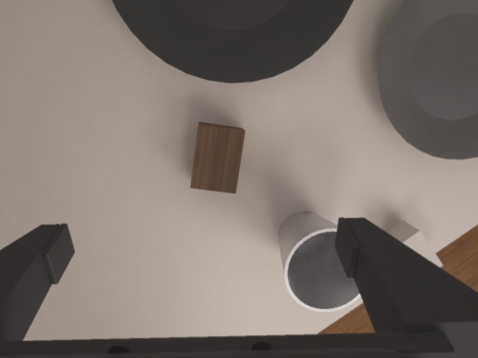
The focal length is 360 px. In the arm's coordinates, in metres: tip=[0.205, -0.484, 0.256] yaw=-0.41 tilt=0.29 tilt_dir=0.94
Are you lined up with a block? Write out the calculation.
Block: at (217, 158)
Going straight down, the gripper lands at: (203, 148)
Offset right in the image ≈ 0.016 m
Offset up in the image ≈ -0.011 m
Image right, in the arm's axes = (cos(yaw), sin(yaw)) = (cos(-0.41), sin(-0.41)) = (0.917, -0.399)
Image up, in the arm's axes = (-sin(yaw), cos(yaw)) = (0.399, 0.917)
Move = offset right × image right + offset up × image up = 0.016 × (0.917, -0.399) + (-0.011) × (0.399, 0.917) = (0.010, -0.016) m
Target = tip + move = (0.205, -0.484) + (0.010, -0.016) = (0.215, -0.500) m
Length of the move = √(0.010² + (-0.016)²) = 0.019 m
Lined up (within 0.02 m)? 0.019 < 0.02, so yes
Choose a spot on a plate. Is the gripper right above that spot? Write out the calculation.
Plate: at (450, 64)
Going straight down, the gripper lands at: (203, 148)
Offset right in the image ≈ 0.283 m
Offset up in the image ≈ 0.083 m
Image right, in the arm's axes = (cos(yaw), sin(yaw)) = (cos(-0.41), sin(-0.41)) = (0.917, -0.399)
Image up, in the arm's axes = (-sin(yaw), cos(yaw)) = (0.399, 0.917)
Move = offset right × image right + offset up × image up = 0.283 × (0.917, -0.399) + 0.083 × (0.399, 0.917) = (0.293, -0.037) m
Target = tip + move = (0.205, -0.484) + (0.293, -0.037) = (0.498, -0.521) m
Length of the move = √(0.293² + (-0.037)²) = 0.295 m
Lined up (within 0.02 m)? 0.295 ≥ 0.02, so no
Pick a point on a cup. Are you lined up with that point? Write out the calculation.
Cup: at (314, 263)
Going straight down, the gripper lands at: (203, 148)
Offset right in the image ≈ 0.127 m
Offset up in the image ≈ -0.144 m
Image right, in the arm's axes = (cos(yaw), sin(yaw)) = (cos(-0.41), sin(-0.41)) = (0.917, -0.399)
Image up, in the arm's axes = (-sin(yaw), cos(yaw)) = (0.399, 0.917)
Move = offset right × image right + offset up × image up = 0.127 × (0.917, -0.399) + (-0.144) × (0.399, 0.917) = (0.059, -0.183) m
Target = tip + move = (0.205, -0.484) + (0.059, -0.183) = (0.264, -0.667) m
Length of the move = √(0.059² + (-0.183)²) = 0.192 m
Lined up (within 0.02 m)? 0.192 ≥ 0.02, so no
